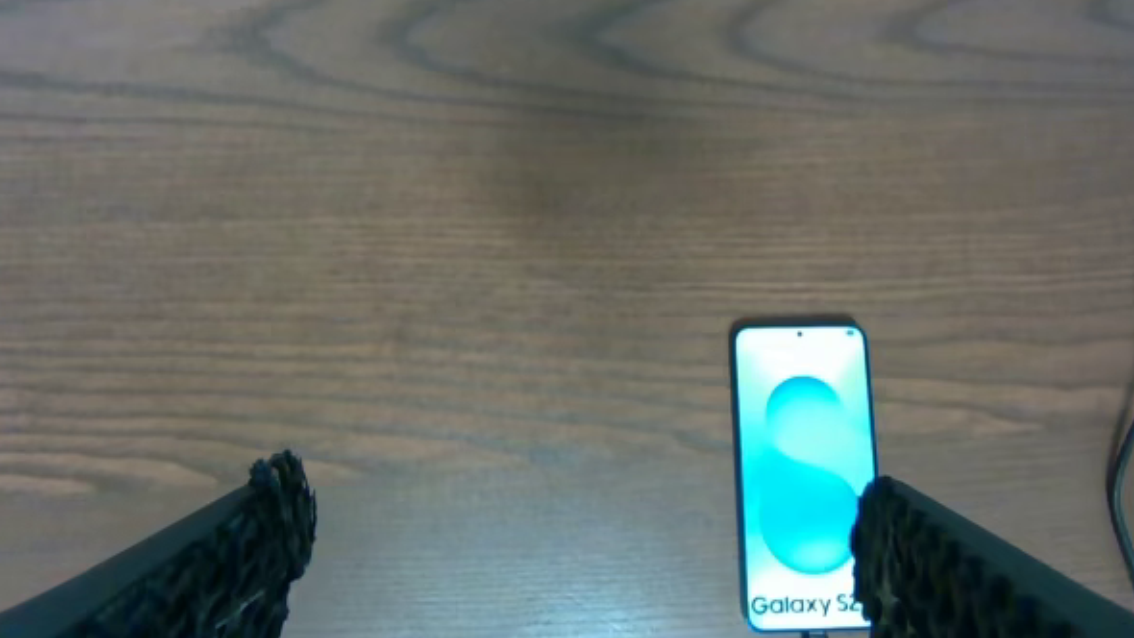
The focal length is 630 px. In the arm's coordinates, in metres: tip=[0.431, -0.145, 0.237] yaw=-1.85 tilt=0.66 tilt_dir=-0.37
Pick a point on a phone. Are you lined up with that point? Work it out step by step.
Phone: pixel (802, 398)
Where the gripper would land if it went straight down: (547, 449)
Offset right in the picture: about 0.135 m
Offset up in the picture: about 0.028 m
Picture right, in the arm's axes = (cos(yaw), sin(yaw)) = (cos(-1.85), sin(-1.85)) = (-0.276, -0.961)
Picture up, in the arm's axes = (-sin(yaw), cos(yaw)) = (0.961, -0.276)
Move = offset right * picture right + offset up * picture up = 0.135 * (-0.276, -0.961) + 0.028 * (0.961, -0.276) = (-0.010, -0.137) m
New position = tip + move = (0.431, -0.145) + (-0.010, -0.137) = (0.421, -0.282) m
Distance to move = sqrt((-0.010)^2 + (-0.137)^2) = 0.137 m
Lined up (within 0.02 m)? 0.137 >= 0.02, so no
